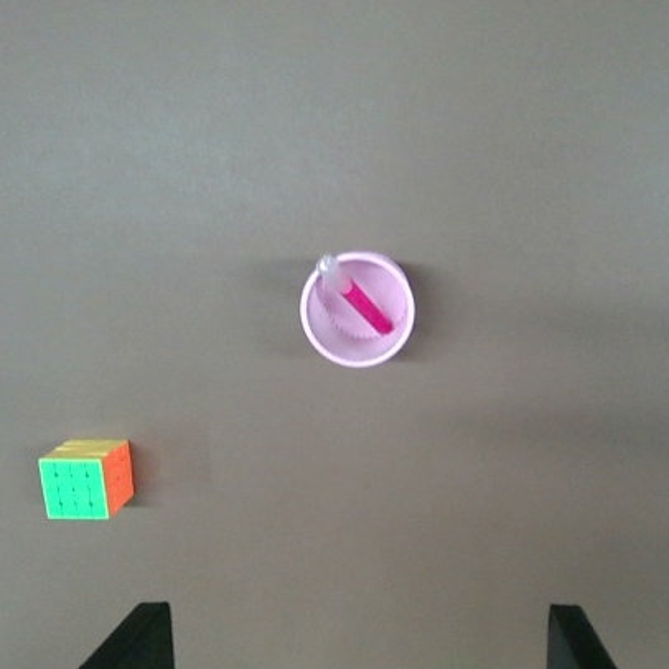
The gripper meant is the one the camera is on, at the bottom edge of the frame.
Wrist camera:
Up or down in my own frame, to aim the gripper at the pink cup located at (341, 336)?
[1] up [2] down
[1]
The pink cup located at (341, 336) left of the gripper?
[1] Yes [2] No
[1]
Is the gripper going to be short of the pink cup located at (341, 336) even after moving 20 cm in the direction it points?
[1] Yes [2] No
[1]
